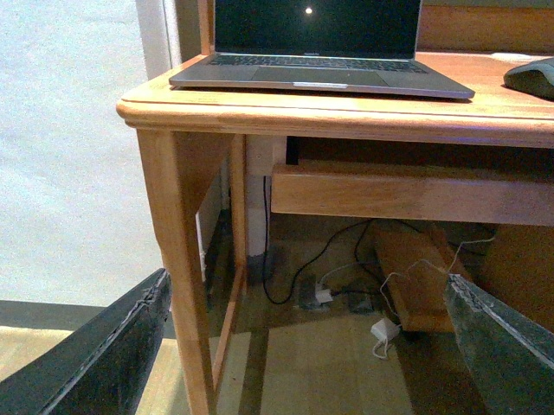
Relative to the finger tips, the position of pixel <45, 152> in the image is higher.
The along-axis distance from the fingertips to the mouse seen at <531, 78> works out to 32 cm.
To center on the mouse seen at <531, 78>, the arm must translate right.
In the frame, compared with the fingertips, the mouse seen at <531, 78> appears higher.
